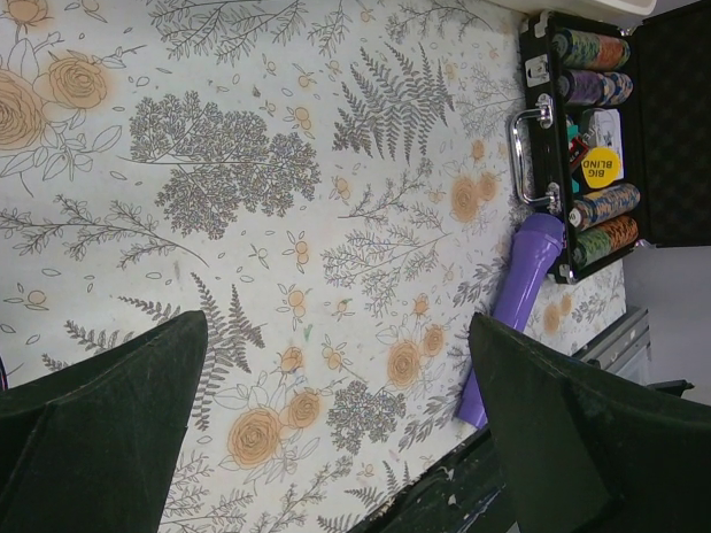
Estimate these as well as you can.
Q: How far is the surface at <20, 49> located from the surface at <259, 269>? Measure in m. Use a full sentence.
A: A string stretched from the surface at <20, 49> to the surface at <259, 269> would measure 0.172 metres.
Q: Taking the surface at <259, 269> as the closer one, how much farther is the surface at <450, 103>? Measure in m. Use a full sentence.
A: The distance from the camera to the surface at <450, 103> exceeds that to the surface at <259, 269> by 0.126 metres.
Q: Ranking the surface at <304, 333> and the surface at <47, 430> by distance from the camera, which comes out farther? Use a full sentence.
A: In this photo, of the surface at <304, 333> and the surface at <47, 430>, the more distant one is the surface at <304, 333>.
Q: How much distance separates the camera from the surface at <216, 385>? Measure in m. Use a full sentence.
A: Relative to the camera, the surface at <216, 385> sits at a depth of 0.286 metres.
Q: Range to the surface at <179, 284>? Measure in m. Tell me briefly.
A: The surface at <179, 284> sits 0.270 metres from the camera.
